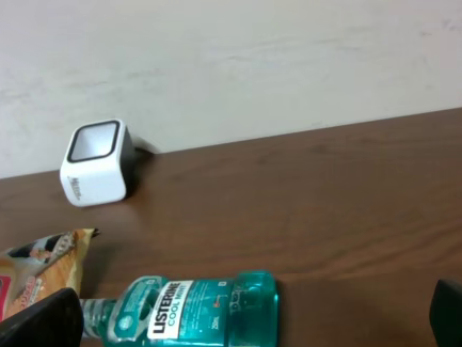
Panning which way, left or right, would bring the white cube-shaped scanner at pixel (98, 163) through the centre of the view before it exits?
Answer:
Left
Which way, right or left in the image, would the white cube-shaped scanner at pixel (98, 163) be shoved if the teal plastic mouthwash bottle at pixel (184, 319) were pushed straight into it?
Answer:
Left
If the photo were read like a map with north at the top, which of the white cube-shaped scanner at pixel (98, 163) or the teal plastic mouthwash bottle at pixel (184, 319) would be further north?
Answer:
The white cube-shaped scanner
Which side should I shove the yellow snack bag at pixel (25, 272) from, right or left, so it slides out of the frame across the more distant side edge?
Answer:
Left
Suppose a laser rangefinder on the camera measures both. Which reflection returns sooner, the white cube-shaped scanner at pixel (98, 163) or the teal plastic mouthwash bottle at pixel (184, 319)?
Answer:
The teal plastic mouthwash bottle
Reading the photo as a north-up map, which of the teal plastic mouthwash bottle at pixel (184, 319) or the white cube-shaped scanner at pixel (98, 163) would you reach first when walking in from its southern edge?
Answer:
The teal plastic mouthwash bottle
